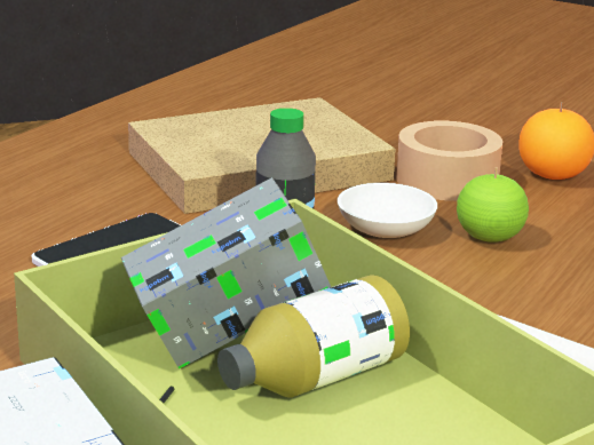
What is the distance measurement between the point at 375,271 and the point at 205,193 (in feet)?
0.923

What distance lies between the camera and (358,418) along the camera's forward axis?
0.877 metres

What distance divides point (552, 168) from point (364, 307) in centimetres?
44.5

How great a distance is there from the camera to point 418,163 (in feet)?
4.073

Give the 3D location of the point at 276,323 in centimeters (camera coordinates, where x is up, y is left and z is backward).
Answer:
(-7.2, 1.5, -87.1)

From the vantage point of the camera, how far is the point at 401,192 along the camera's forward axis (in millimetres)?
1206

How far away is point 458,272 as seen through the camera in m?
1.097

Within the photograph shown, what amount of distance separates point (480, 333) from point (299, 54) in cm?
88.4

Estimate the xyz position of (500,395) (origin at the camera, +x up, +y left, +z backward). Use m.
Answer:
(-0.123, -0.146, -0.880)

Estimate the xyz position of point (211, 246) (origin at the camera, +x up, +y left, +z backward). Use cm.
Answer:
(-1.8, 6.3, -89.2)

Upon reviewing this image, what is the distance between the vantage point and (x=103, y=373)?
2.658 ft

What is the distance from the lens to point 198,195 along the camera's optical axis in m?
1.194

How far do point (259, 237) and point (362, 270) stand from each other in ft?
0.436

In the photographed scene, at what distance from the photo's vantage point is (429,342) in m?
0.934

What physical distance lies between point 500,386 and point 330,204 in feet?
1.283

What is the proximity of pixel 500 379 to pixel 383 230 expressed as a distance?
11.12 inches

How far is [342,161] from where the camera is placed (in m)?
1.251

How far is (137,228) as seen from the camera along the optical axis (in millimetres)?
1144
